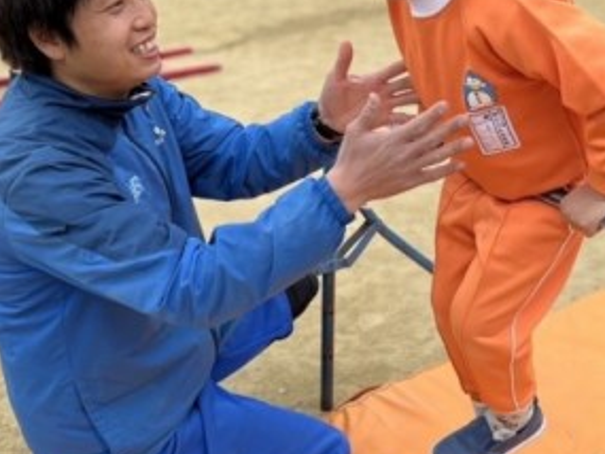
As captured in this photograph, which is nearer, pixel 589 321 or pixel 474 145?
pixel 474 145

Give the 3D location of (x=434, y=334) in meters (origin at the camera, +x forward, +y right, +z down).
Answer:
(3.54, 0.47, 0.38)

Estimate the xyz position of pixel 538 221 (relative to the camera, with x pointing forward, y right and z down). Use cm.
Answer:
(214, 51, -1)

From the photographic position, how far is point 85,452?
2.28 meters

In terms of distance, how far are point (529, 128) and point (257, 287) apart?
671 mm

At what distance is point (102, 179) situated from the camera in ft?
6.62

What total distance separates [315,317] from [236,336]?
1.05 meters

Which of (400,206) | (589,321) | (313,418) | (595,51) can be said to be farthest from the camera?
(400,206)

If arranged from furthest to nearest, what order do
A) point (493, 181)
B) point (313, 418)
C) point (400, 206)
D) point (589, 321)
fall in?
point (400, 206), point (589, 321), point (313, 418), point (493, 181)

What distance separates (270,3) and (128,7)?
21.9 feet

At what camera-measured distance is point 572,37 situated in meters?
1.89

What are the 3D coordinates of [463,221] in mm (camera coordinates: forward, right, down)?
(2317, 377, -12)

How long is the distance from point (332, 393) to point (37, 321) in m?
1.20

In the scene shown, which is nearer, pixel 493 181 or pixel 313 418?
pixel 493 181

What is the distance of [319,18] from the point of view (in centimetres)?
786

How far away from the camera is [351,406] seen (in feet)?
9.88

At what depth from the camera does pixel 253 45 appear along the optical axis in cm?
722

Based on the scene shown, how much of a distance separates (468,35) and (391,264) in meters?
2.08

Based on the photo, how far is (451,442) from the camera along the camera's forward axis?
245 cm

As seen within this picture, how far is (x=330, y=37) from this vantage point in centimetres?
728

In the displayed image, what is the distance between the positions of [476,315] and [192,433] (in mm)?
740

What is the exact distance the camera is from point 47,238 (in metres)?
1.98

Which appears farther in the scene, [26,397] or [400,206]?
[400,206]
